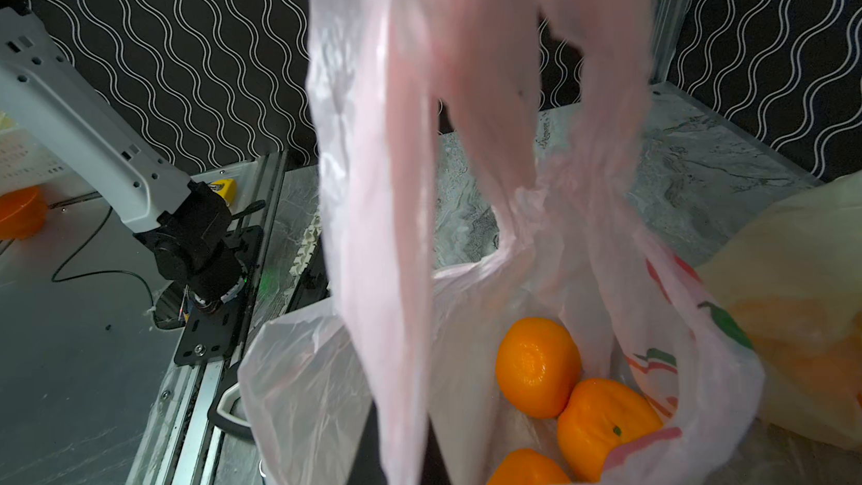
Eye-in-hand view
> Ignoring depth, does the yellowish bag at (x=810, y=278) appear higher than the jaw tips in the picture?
Yes.
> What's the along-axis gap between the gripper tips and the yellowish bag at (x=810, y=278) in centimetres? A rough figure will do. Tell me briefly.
12cm from the fingertips.
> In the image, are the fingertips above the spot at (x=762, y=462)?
Yes.
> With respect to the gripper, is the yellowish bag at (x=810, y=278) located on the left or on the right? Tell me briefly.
right
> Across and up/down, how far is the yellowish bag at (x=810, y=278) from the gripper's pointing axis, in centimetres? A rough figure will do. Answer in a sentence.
It's 27cm to the right and 6cm down in the gripper's frame.
